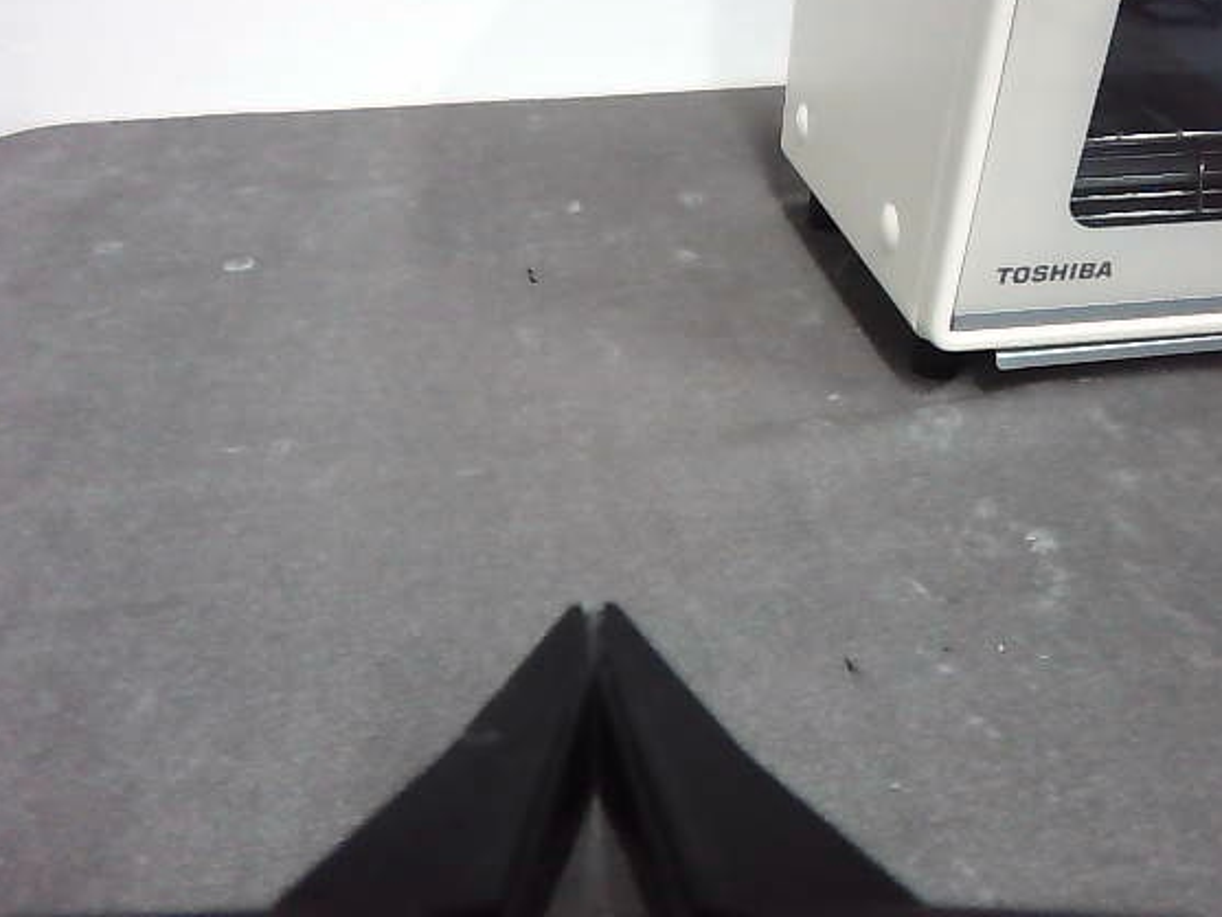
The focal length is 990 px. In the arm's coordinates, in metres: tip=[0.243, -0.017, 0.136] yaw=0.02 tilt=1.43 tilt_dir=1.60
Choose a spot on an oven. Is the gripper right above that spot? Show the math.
Oven: at (1038, 82)
Where the gripper would land: below the picture
Error right in the picture ≈ 0.135 m
Error up in the picture ≈ 0.221 m
Picture right, in the arm's axes = (cos(yaw), sin(yaw)) = (cos(0.02), sin(0.02)) = (1.000, 0.020)
Picture up, in the arm's axes = (-sin(yaw), cos(yaw)) = (-0.020, 1.000)
Move = error right × picture right + error up × picture up = 0.135 × (1.000, 0.020) + 0.221 × (-0.020, 1.000) = (0.131, 0.224) m
New position = tip + move = (0.243, -0.017) + (0.131, 0.224) = (0.374, 0.207) m
Distance to move = √(0.131² + 0.224²) = 0.259 m
Lined up (within 0.02 m)? 0.259 ≥ 0.02, so no
